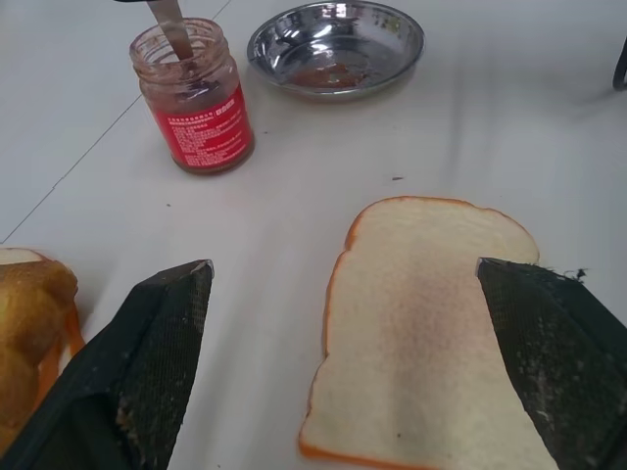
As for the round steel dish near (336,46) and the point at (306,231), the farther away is the round steel dish near (336,46).
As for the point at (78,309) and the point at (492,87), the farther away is the point at (492,87).
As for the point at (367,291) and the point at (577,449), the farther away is the point at (367,291).
